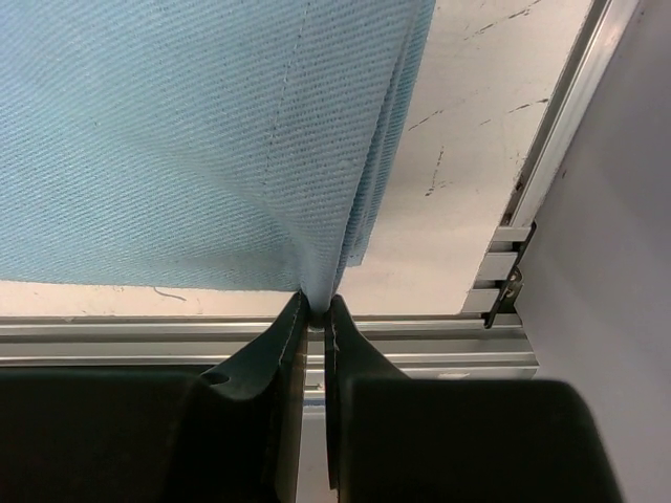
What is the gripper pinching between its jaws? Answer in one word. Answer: Cloth
Where along the depth axis is the surface at <182, 134>, counting from the camera? Tell me briefly. Answer: Its depth is about 97 mm.
What depth does the camera see the surface at <241, 174> at? Tell me briefly. Answer: Around 104 mm.
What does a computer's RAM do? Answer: It temporarily holds the data and programs the computer is using so the processor can reach them quickly.
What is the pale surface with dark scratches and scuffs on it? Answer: It is a flat, worn white board or tabletop with a metal frame along its edges.
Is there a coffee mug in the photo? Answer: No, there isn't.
